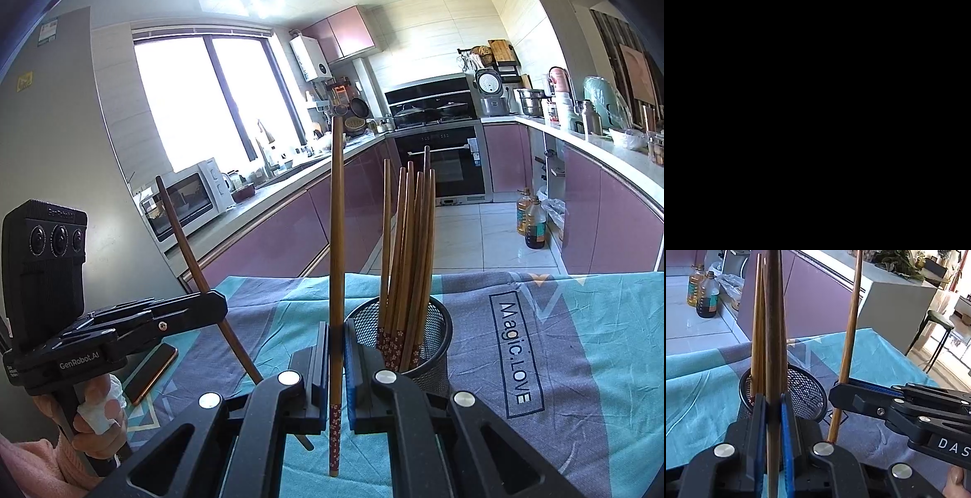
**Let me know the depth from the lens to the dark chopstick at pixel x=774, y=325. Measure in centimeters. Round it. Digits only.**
11

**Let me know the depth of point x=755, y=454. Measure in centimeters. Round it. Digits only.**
7

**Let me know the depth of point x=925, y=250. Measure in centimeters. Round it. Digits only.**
455

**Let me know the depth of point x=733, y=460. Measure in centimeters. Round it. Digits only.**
7

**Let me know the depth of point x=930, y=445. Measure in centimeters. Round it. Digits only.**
12

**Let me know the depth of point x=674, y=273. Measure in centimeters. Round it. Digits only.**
197

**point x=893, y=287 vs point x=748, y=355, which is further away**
point x=893, y=287

